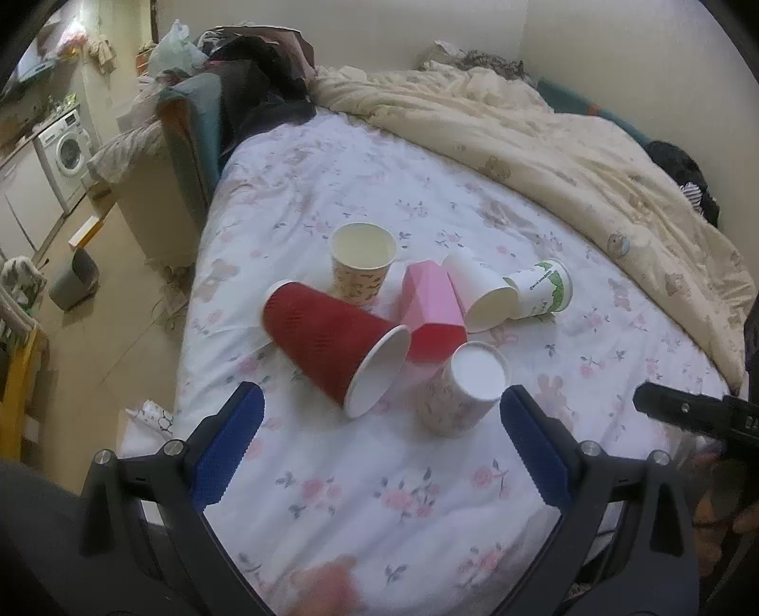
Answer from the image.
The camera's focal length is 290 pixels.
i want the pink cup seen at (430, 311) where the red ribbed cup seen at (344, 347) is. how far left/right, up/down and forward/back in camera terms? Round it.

left: 7 centimetres, down: 2 centimetres, back: 5 centimetres

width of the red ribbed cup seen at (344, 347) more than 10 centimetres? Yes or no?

no

